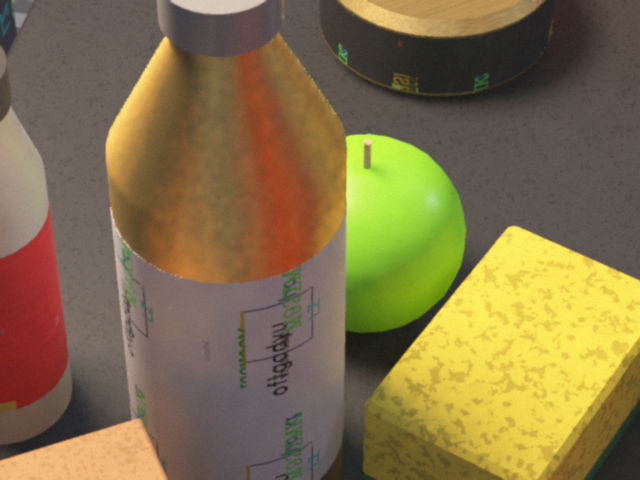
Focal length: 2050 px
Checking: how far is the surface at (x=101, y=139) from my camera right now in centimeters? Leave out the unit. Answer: 70.9
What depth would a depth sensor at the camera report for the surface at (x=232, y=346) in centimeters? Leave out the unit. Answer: 52.9
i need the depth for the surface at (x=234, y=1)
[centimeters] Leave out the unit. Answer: 47.3
